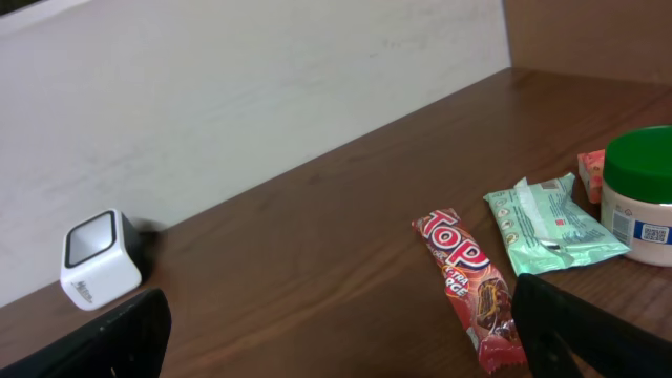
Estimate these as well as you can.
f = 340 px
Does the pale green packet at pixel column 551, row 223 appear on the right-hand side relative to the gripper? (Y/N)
Y
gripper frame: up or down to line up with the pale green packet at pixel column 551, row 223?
Down
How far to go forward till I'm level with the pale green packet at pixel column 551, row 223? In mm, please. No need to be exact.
About 157 millimetres
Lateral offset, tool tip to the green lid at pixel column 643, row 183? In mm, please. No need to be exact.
188 millimetres right
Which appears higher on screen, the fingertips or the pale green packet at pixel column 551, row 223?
The pale green packet at pixel column 551, row 223
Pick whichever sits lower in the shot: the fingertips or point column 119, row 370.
Point column 119, row 370
